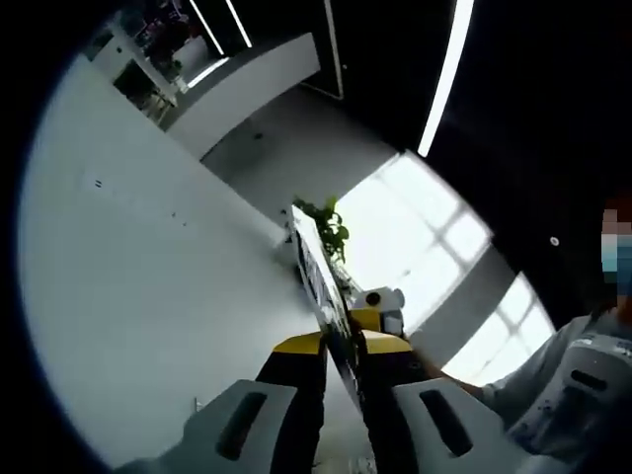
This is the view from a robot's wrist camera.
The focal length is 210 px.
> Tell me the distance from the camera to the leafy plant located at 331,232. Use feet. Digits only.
3.1
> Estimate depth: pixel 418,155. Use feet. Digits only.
8.5
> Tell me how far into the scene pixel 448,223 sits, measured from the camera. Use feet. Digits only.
7.7
